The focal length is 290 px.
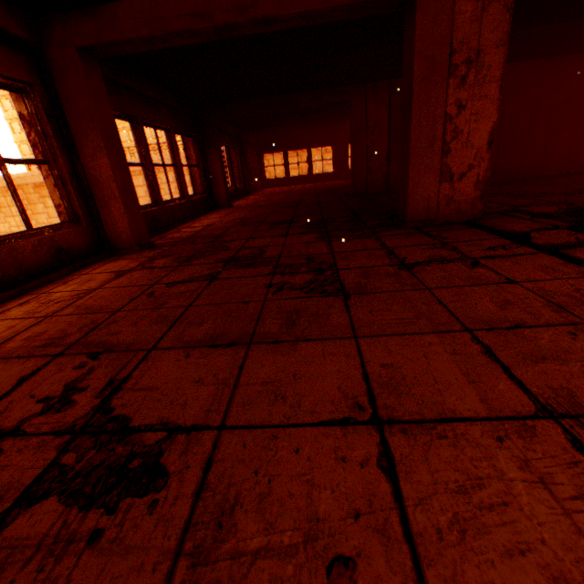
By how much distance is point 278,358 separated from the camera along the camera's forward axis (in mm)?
1414

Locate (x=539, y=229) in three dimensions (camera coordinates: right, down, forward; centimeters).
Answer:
(255, -64, 300)

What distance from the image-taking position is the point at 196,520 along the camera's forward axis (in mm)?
774

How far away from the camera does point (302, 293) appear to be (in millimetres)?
2127

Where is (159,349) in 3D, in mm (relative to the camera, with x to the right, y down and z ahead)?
(-729, 318, 1603)

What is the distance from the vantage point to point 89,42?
3221 millimetres

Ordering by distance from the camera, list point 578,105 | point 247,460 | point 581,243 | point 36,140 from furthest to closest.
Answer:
point 578,105 → point 36,140 → point 581,243 → point 247,460

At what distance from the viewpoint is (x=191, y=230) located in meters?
5.50

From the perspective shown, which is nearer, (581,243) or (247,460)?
(247,460)

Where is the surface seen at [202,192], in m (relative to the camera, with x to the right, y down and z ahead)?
(-2.57, -2.86, 8.35)

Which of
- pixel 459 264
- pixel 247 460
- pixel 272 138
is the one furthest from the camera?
pixel 272 138

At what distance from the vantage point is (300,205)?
291 inches

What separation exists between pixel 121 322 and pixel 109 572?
61.2 inches

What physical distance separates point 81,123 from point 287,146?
15080 millimetres

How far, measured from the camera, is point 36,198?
39.1 m

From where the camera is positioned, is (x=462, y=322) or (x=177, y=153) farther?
(x=177, y=153)

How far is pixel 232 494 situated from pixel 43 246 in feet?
12.0

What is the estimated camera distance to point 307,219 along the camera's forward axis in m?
5.25

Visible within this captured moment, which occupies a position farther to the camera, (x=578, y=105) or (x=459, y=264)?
(x=578, y=105)

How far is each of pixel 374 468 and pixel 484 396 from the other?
522 mm

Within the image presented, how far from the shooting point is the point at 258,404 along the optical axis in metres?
1.14

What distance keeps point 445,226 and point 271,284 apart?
8.24 feet

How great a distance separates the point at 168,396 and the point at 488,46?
14.3 feet
